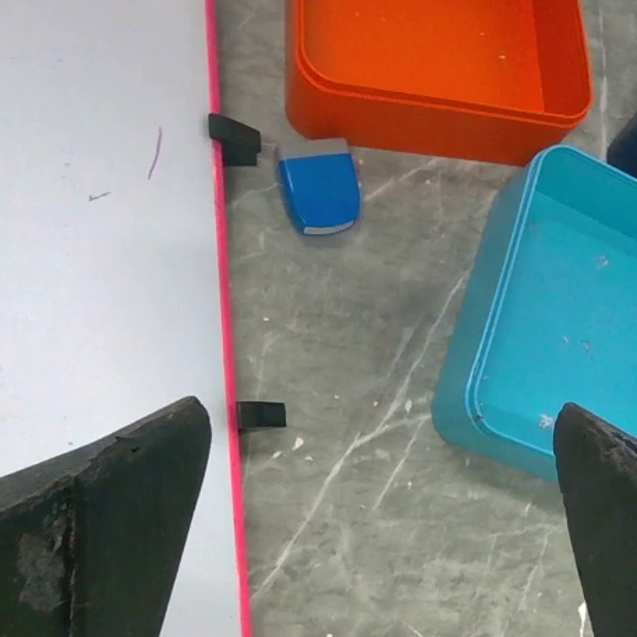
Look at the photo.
Looking at the image, how far left or right of the fingertips is the orange tray at (441, 77), in centimetres? Answer: Right by 2.8 cm
Looking at the image, how far left or right of the fingertips is the blue eraser at (317, 166), in centimetres? Answer: Left by 4.6 cm
how far do the fingers have to go forward to get to the orange tray at (441, 77)
Measure in centimetres. Answer: ~31.7 cm
camera to the blue eraser at (317, 166) distance pls
Measure in centimetres. Answer: ~34.6 cm
